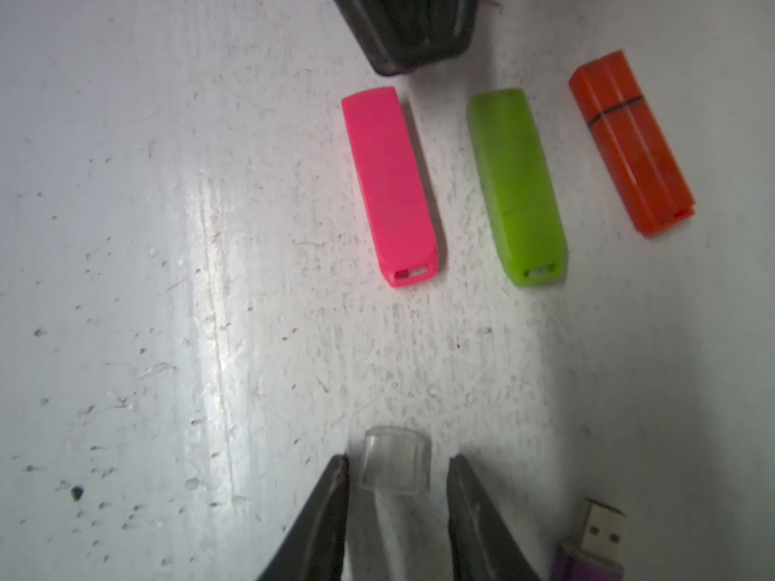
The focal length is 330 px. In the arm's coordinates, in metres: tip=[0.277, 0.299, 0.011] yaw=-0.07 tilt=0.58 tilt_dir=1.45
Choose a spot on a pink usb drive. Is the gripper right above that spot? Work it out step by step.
Pink usb drive: at (381, 146)
Where the gripper would land: (401, 469)
Offset right in the picture ≈ -0.007 m
Offset up in the picture ≈ 0.091 m
Picture right, in the arm's axes = (cos(yaw), sin(yaw)) = (cos(-0.07), sin(-0.07)) = (0.998, -0.070)
Picture up, in the arm's axes = (-sin(yaw), cos(yaw)) = (0.070, 0.998)
Move = offset right · picture right + offset up · picture up = -0.007 · (0.998, -0.070) + 0.091 · (0.070, 0.998) = (-0.001, 0.091) m
Goal = tip + move = (0.277, 0.299) + (-0.001, 0.091) = (0.276, 0.390) m
Length of the move = √((-0.001)² + 0.091²) = 0.091 m
Lined up (within 0.02 m)? 0.091 ≥ 0.02, so no
